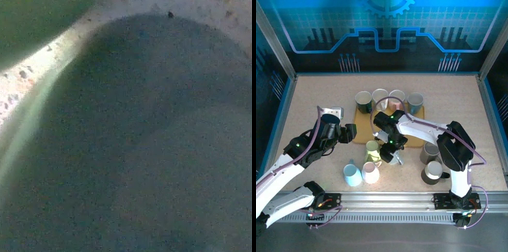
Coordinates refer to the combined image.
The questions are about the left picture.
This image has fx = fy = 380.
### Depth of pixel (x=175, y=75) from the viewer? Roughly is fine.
Depth: 9 centimeters.

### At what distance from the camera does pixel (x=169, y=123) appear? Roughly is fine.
That's 8 centimeters.

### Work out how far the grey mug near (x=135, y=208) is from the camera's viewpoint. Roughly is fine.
The grey mug near (x=135, y=208) sits about 7 centimeters away.

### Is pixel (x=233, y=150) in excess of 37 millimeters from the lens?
Yes.

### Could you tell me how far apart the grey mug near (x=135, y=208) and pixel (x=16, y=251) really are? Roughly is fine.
About 2 centimeters, straight-line.

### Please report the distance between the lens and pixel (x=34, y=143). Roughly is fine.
8 centimeters or so.

